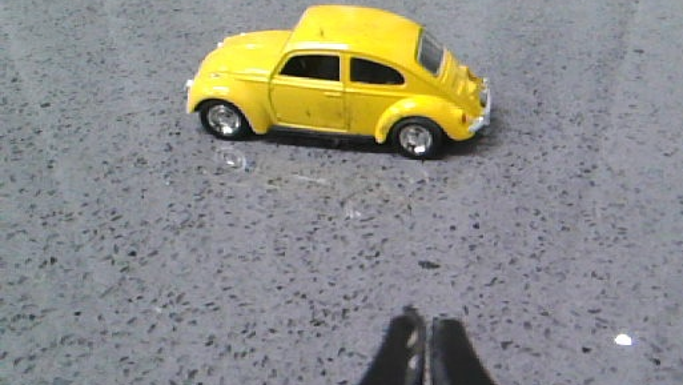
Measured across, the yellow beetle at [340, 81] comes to 4.7 cm.
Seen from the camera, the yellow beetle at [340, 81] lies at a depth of 22.2 cm.
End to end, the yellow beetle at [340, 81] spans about 10.7 cm.
